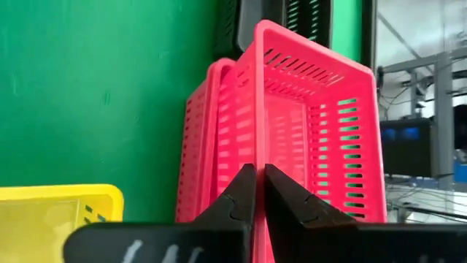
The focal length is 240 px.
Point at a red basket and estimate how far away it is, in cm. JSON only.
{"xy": [297, 116], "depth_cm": 19.5}
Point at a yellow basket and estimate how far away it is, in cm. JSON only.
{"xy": [44, 211], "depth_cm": 13.4}
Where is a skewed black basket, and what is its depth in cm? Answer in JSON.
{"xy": [303, 15], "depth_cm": 24.2}
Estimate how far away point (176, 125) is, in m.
0.19
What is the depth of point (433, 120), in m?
1.68
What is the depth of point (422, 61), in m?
2.05
